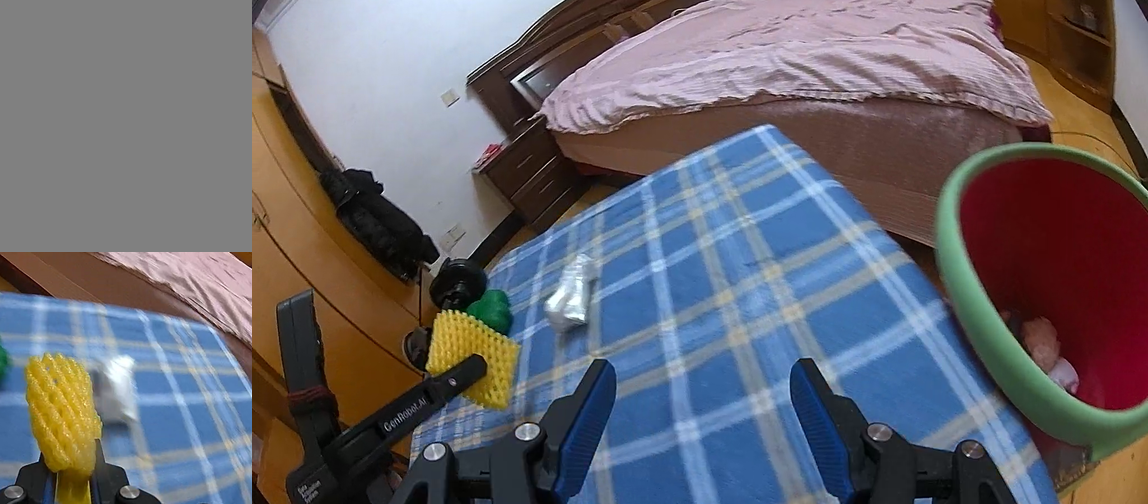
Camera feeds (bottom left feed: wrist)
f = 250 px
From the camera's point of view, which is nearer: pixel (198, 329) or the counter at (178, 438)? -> the counter at (178, 438)
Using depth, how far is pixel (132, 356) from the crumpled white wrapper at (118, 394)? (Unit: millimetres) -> 95mm
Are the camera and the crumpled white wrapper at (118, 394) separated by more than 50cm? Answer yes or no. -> no
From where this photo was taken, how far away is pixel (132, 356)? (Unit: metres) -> 0.296m
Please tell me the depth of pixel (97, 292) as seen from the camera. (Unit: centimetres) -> 91.1cm
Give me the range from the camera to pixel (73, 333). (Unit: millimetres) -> 284mm
